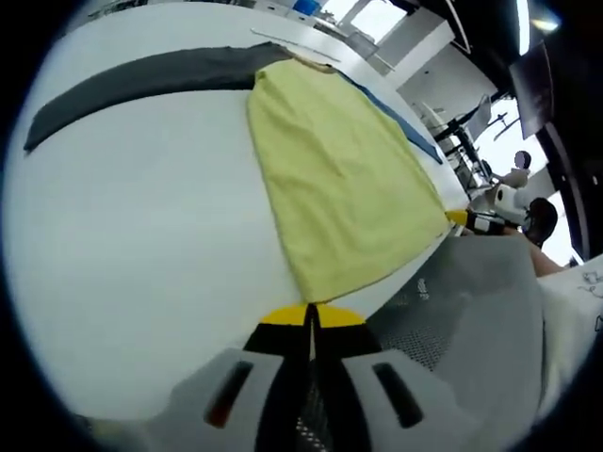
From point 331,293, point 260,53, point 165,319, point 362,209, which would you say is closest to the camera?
point 165,319

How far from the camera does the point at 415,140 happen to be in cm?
44.7

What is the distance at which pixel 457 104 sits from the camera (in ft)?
10.016

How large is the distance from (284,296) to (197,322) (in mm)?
57

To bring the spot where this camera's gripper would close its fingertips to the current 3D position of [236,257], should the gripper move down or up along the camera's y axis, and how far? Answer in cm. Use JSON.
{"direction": "up", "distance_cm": 2.7}

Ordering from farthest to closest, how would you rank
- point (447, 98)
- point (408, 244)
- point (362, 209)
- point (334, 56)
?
point (447, 98)
point (334, 56)
point (408, 244)
point (362, 209)

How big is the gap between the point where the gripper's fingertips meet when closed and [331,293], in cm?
2.2

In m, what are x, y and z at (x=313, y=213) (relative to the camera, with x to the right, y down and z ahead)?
(0.002, -0.005, 0.158)

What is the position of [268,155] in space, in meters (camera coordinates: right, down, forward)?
(-0.035, -0.054, 0.160)

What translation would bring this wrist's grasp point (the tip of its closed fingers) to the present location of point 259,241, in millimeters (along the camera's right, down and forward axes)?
(-31, -36, 3)

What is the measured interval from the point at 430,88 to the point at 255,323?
5477 millimetres

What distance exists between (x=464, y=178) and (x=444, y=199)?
81.32 inches

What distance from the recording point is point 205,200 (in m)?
0.118

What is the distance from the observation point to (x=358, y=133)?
0.856 feet

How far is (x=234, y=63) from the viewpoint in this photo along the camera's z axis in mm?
195

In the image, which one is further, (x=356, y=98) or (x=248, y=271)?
(x=356, y=98)

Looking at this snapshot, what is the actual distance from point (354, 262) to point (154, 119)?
0.215 meters

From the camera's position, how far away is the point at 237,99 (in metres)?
0.172

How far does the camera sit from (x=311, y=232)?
15.0 cm

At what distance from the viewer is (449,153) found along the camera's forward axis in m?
1.596

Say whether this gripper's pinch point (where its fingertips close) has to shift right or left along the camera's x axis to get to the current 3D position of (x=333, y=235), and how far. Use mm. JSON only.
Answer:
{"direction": "right", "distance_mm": 21}

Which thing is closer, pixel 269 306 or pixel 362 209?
pixel 269 306

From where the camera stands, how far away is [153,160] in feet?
0.342

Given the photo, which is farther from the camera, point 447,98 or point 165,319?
point 447,98

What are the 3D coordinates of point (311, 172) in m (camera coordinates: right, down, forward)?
(0.001, -0.042, 0.175)

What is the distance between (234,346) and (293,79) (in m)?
0.321

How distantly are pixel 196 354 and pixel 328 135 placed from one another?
0.235m
